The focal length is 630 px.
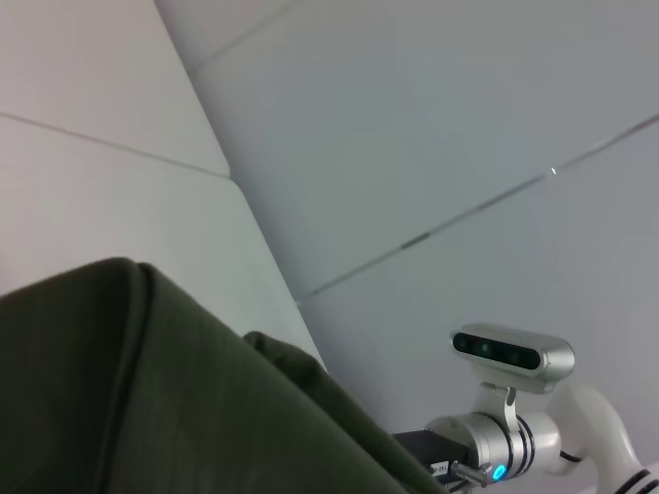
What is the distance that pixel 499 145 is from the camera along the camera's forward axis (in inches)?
31.62

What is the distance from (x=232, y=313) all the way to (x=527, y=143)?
0.425m

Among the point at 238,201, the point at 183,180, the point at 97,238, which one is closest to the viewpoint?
the point at 97,238

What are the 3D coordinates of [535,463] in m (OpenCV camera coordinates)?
(0.179, 0.179, 0.533)

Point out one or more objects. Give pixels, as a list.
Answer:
- shirt [155, 391]

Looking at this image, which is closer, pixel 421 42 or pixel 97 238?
pixel 97 238

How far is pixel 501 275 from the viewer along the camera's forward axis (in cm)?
80.7

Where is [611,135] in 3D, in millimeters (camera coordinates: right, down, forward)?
(348, -140, 764)

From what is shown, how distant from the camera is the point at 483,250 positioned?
81.3 centimetres

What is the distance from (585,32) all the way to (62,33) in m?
0.598

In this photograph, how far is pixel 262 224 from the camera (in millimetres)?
906

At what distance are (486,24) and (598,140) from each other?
0.667 ft

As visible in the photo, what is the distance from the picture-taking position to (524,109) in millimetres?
793

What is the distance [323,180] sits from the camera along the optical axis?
878mm

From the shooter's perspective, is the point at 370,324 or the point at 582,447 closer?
the point at 582,447

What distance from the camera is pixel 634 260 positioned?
29.90 inches

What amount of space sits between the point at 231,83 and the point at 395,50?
0.245 metres

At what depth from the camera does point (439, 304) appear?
833 millimetres
